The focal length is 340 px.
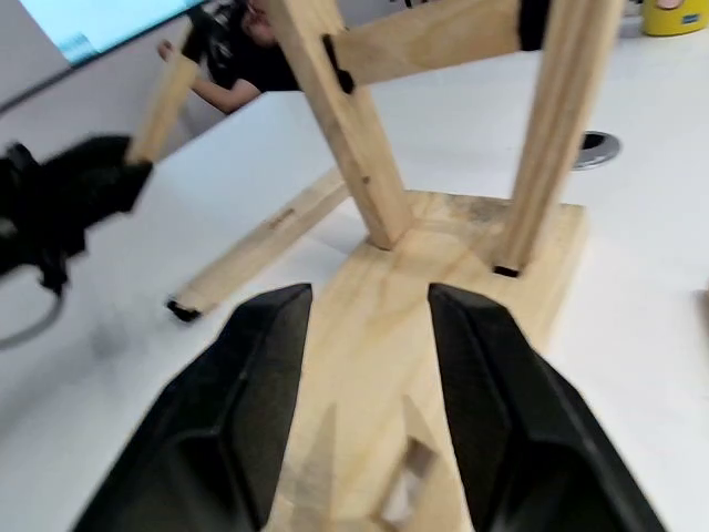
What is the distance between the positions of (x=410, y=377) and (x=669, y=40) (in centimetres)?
50.8

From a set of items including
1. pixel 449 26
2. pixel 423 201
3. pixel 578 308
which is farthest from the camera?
pixel 423 201

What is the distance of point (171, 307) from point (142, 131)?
14.4 cm

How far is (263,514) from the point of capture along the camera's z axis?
0.066m

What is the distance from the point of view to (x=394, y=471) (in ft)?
0.469

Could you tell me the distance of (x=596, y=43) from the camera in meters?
0.106

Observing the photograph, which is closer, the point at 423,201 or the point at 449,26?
the point at 449,26

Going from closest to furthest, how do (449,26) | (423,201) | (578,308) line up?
(449,26) < (578,308) < (423,201)

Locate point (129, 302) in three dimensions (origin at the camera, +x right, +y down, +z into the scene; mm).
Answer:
(-229, 19, 336)

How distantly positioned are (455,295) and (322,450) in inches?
4.36

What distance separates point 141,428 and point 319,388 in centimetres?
12.8

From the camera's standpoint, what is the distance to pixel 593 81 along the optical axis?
4.56 inches

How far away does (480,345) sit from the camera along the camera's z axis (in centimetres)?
6.5

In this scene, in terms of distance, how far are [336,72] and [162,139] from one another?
0.119 meters

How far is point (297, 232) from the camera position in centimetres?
31.7

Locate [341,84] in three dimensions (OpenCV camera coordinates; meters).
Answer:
(-0.009, -0.107, 0.183)

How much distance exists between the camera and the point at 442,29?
139 millimetres

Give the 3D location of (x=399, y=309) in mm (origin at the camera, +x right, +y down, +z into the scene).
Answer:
(24, 16, 196)

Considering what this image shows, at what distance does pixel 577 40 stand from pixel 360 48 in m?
0.099

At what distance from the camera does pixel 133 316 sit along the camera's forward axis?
0.315 metres

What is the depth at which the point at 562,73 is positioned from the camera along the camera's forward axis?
0.115 m

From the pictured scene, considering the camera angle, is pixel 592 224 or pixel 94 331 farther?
pixel 94 331

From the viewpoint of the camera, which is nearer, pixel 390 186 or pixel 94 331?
pixel 390 186
